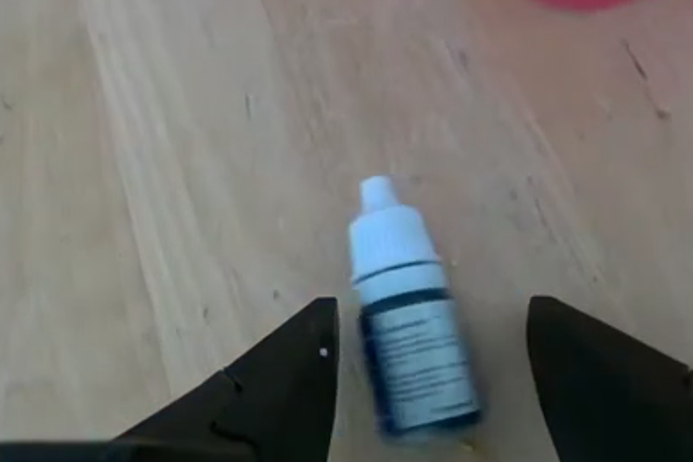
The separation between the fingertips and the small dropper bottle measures 21 millimetres.
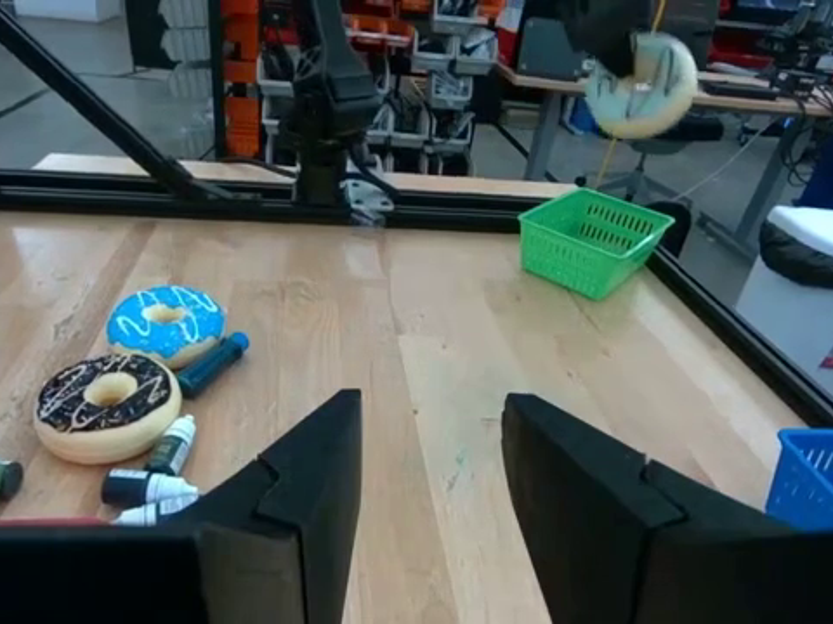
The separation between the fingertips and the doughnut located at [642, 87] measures 448 millimetres.
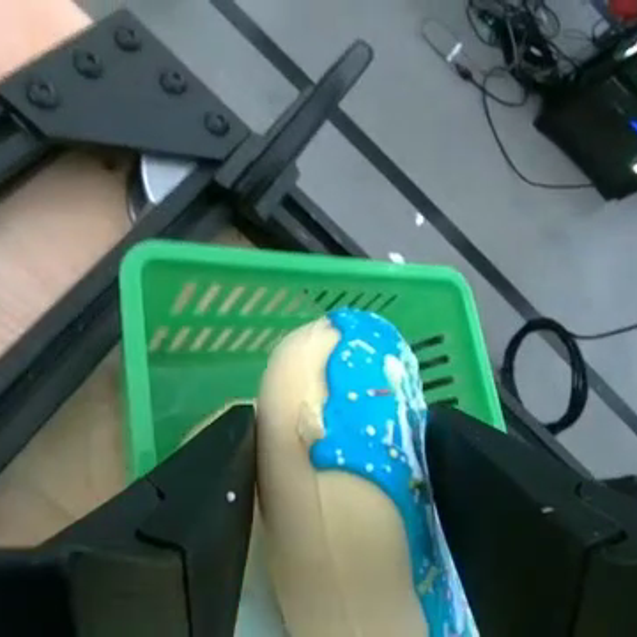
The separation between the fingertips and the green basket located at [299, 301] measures 70 millimetres.
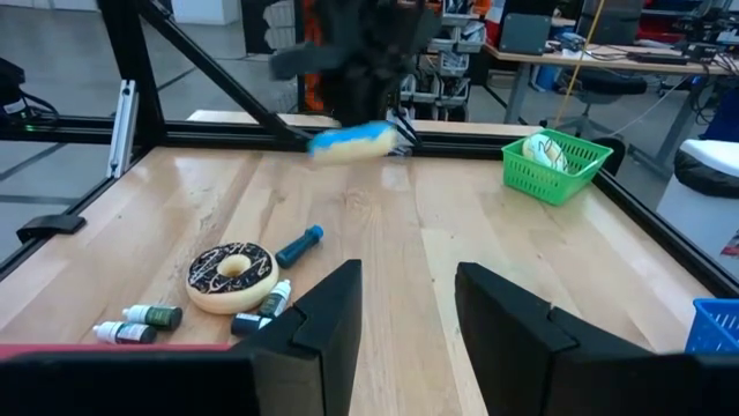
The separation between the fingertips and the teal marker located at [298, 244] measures 305 millimetres.
